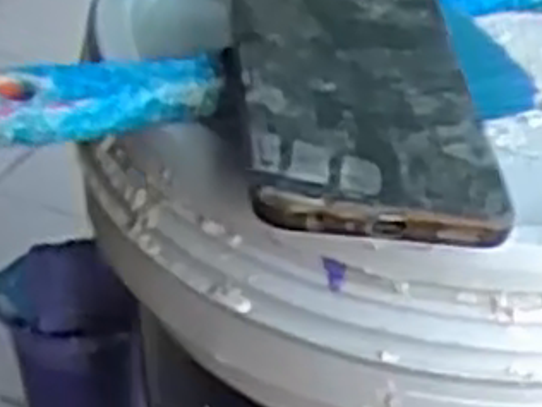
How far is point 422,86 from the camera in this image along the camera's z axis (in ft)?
1.26

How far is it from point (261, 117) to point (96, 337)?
31.8 cm

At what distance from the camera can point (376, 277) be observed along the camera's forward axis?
356 millimetres

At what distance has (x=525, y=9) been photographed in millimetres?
497

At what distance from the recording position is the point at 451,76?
0.39 meters

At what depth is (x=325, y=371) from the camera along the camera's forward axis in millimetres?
375

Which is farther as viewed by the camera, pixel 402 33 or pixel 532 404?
pixel 402 33

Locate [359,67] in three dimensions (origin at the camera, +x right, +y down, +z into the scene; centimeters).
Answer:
(2.8, -4.3, 38.7)

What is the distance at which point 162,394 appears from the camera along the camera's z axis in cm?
48.4

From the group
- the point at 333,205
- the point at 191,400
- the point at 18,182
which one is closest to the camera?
the point at 333,205

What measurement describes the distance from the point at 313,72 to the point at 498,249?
84mm

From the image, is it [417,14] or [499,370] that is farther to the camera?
[417,14]

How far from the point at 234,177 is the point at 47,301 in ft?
0.97

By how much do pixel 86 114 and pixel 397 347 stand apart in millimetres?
114

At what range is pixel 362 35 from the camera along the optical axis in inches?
15.77

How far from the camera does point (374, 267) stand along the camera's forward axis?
1.162 feet

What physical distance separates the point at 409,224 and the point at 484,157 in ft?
0.13

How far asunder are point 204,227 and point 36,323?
27.9cm

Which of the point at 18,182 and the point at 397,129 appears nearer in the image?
the point at 397,129

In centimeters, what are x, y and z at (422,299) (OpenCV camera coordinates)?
(4.4, 2.8, 35.4)

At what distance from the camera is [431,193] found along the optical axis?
0.34 meters

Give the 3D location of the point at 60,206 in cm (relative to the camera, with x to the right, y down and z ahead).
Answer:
(-16.1, 0.3, 97.8)

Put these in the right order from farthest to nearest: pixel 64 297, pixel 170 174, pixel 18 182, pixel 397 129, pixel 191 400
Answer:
pixel 18 182
pixel 64 297
pixel 191 400
pixel 170 174
pixel 397 129
